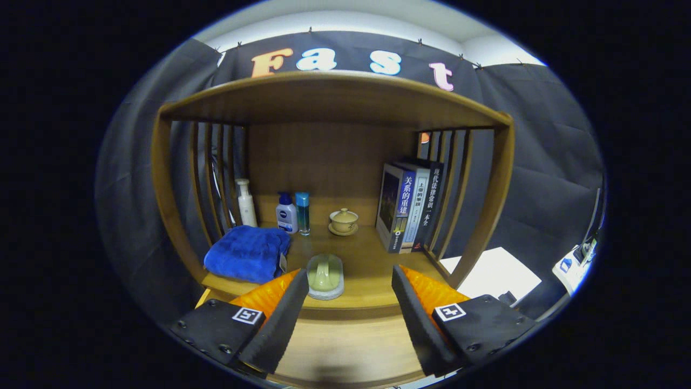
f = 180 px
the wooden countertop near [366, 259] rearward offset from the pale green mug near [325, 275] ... 12.8 cm
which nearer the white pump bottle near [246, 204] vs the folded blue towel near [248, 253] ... the folded blue towel
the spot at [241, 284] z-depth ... 28.0 cm
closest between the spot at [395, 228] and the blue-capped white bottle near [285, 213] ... the spot at [395, 228]
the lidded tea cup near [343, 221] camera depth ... 49.8 cm
